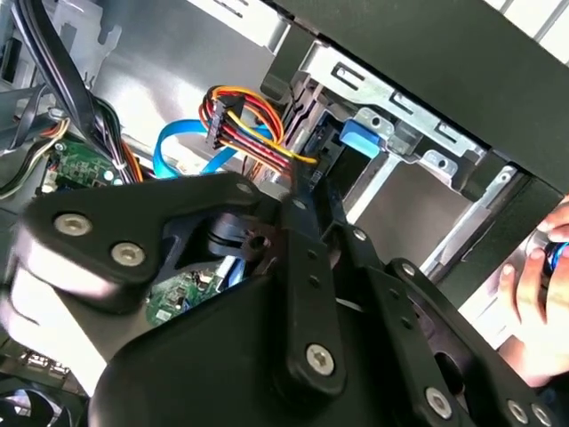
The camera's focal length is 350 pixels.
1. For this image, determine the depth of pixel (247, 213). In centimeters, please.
11.1 cm.
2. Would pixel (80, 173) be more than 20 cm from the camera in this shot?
Yep.
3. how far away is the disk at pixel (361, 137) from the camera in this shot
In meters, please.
Its depth is about 0.142 m.
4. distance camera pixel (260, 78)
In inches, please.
That's 11.1 in.
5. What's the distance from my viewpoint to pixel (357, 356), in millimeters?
Its depth is about 81 mm.
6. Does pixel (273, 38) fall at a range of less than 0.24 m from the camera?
Yep.
